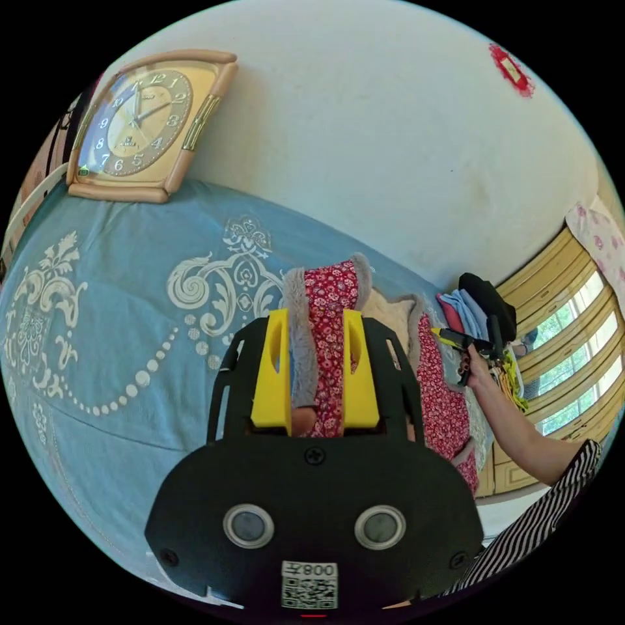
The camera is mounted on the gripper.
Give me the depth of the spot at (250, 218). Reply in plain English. The spot at (250, 218) sits about 14.6 in away.
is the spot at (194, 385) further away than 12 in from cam nope
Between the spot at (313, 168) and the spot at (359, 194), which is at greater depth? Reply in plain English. The spot at (359, 194) sits farther back.
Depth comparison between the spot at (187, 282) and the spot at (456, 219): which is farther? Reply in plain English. I think the spot at (456, 219).
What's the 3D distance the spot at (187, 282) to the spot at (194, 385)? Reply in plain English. 5.9 in or so.
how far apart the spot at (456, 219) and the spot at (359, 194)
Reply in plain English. 17.3 in or so.
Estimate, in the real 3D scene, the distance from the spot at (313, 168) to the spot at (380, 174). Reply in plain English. About 7.7 in.
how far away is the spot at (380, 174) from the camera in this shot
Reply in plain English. The spot at (380, 174) sits about 16.2 in away.
